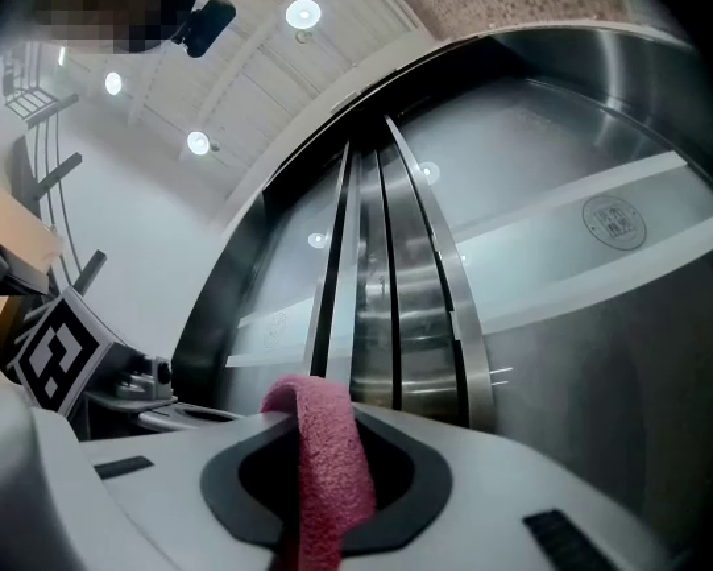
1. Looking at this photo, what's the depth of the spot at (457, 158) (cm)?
The spot at (457, 158) sits about 51.2 centimeters away.
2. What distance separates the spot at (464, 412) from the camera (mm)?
It's about 215 millimeters away.
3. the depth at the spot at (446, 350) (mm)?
Estimated at 277 millimeters.
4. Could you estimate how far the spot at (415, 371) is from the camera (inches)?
Approximately 11.2 inches.
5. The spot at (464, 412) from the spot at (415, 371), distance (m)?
Around 0.091 meters, point to point.
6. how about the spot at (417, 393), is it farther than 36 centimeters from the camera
No.
